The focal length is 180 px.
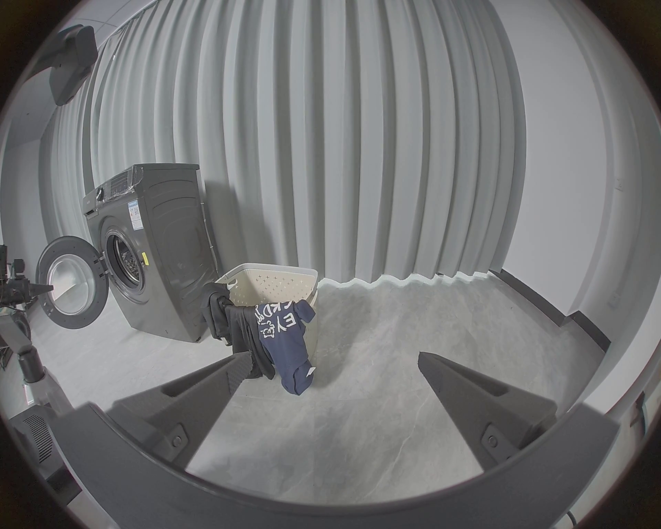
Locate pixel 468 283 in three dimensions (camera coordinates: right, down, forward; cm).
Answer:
(108.3, 15.2, 120.5)

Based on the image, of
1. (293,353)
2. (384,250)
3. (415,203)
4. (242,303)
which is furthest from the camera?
(384,250)

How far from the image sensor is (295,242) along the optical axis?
1.16m

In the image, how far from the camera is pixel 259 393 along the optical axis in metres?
0.55

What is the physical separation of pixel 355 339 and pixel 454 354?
47.4 centimetres

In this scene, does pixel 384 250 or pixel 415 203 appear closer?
pixel 415 203

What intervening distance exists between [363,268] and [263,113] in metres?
1.14

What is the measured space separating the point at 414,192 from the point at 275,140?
851mm

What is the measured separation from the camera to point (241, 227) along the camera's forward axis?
1.03 meters

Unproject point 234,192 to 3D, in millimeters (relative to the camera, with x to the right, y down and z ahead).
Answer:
(-584, -437, 965)

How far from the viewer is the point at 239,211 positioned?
3.240 feet

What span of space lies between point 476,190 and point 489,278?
2.578 feet

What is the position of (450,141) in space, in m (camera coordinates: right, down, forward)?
(0.728, -0.749, 0.834)

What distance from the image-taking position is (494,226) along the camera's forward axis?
3.513 feet

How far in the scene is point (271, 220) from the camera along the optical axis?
107.4 centimetres

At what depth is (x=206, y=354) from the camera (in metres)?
0.69

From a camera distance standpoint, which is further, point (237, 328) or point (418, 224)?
point (418, 224)

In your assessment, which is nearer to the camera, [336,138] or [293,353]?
[293,353]

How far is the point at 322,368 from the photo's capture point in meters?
0.66

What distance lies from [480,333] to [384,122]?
4.113ft

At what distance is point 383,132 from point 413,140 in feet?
0.65

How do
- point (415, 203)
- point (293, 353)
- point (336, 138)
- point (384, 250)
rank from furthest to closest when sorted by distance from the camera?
point (384, 250)
point (415, 203)
point (336, 138)
point (293, 353)

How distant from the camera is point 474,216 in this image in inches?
41.78
